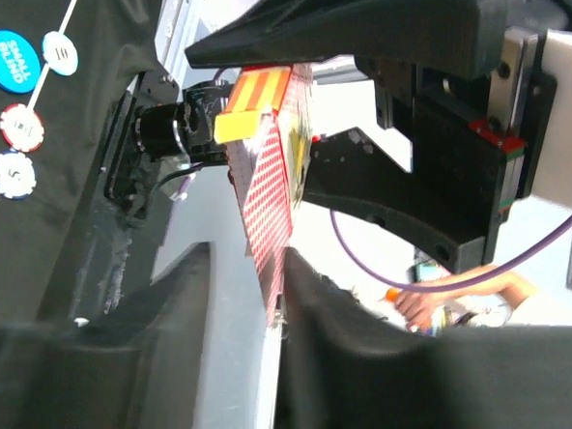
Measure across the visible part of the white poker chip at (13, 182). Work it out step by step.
Physical size ≈ 4.1 cm
Opposite edges: (8, 151), (17, 199)
Size in the image = √((17 - 8)² + (199 - 151)²) = 49 px
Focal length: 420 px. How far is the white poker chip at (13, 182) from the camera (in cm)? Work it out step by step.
Distance = focal length · physical size / size in the image = 420 · 4.1 / 49 = 35.1 cm
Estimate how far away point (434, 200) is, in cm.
17.6
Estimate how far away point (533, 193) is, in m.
0.148
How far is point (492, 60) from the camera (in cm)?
11.2
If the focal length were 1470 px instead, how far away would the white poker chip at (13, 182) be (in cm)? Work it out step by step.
Distance = focal length · physical size / size in the image = 1470 · 4.1 / 49 = 123.0 cm
